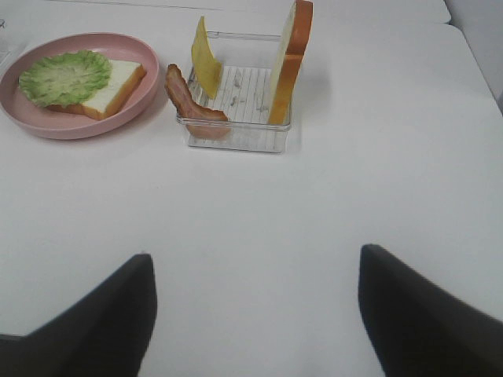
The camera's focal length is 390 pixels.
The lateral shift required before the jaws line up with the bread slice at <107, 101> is 17.2 centimeters left.
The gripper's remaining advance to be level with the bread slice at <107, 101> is 39.6 centimeters.
